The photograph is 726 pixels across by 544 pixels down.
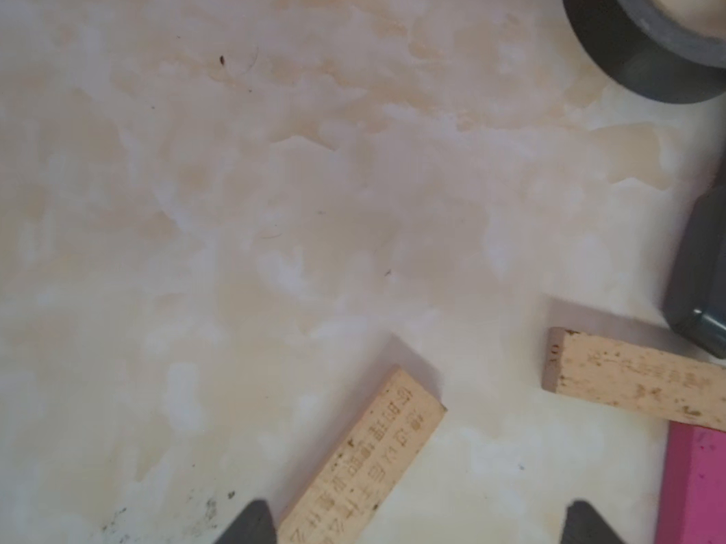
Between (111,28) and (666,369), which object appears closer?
(666,369)

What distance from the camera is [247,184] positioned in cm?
19.4

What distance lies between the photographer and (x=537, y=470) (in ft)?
0.594

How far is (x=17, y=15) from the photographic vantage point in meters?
0.202

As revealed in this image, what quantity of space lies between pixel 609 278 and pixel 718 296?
0.133 ft

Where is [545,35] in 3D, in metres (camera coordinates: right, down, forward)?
(0.085, -0.102, 0.202)

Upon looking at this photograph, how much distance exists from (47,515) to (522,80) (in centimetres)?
24.6

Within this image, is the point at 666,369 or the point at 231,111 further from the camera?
the point at 231,111

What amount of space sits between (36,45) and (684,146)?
11.04 inches

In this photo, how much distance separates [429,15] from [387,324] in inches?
5.13

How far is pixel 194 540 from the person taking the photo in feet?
0.591

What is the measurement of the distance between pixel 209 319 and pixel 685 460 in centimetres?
19.5

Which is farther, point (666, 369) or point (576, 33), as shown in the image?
point (576, 33)

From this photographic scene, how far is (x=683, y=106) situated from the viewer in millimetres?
198

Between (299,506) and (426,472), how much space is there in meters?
0.049

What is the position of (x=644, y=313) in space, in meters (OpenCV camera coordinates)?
(0.123, 0.017, 0.187)

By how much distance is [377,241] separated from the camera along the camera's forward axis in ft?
0.629

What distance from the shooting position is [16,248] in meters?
0.192

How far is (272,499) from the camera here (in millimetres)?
181

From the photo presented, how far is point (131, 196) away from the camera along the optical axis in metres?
0.194

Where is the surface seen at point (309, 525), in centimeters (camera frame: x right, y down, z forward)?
(-1.8, 8.3, 16.7)
